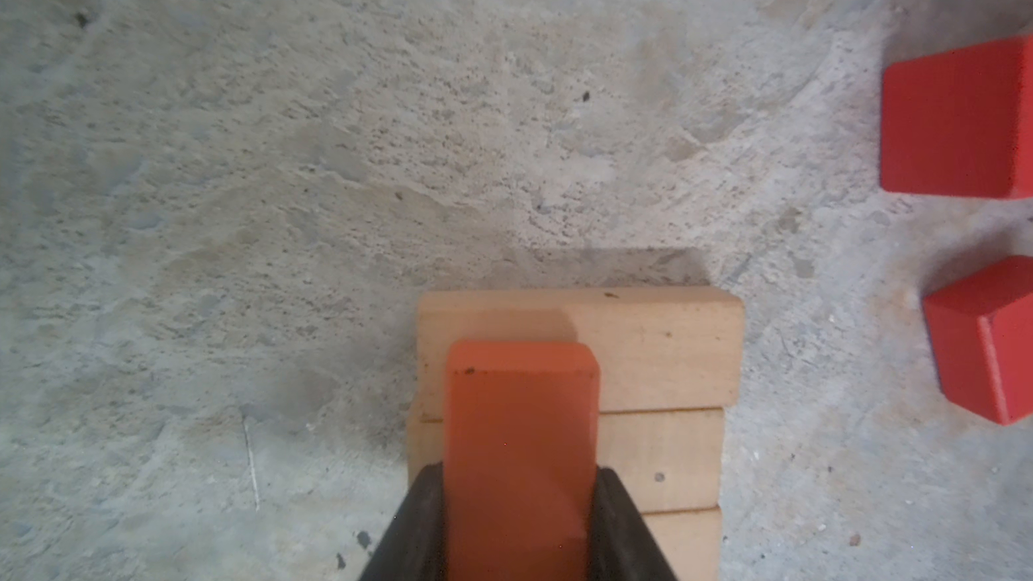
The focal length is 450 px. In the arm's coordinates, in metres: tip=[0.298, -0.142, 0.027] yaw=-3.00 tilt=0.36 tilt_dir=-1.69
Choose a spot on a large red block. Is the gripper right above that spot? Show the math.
Large red block: at (524, 390)
Spot straight below the gripper: (509, 488)
Offset right in the image ≈ 0.002 m
Offset up in the image ≈ 0.025 m
Image right, in the arm's axes = (cos(yaw), sin(yaw)) = (cos(-3.00), sin(-3.00)) = (-0.990, -0.141)
Image up, in the arm's axes = (-sin(yaw), cos(yaw)) = (0.141, -0.990)
Move = offset right * image right + offset up * image up = 0.002 * (-0.990, -0.141) + 0.025 * (0.141, -0.990) = (0.002, -0.025) m
Goal = tip + move = (0.298, -0.142) + (0.002, -0.025) = (0.300, -0.167) m
Length of the move = sqrt(0.002^2 + (-0.025)^2) = 0.025 m
Lined up (within 0.02 m)? 0.025 >= 0.02, so no
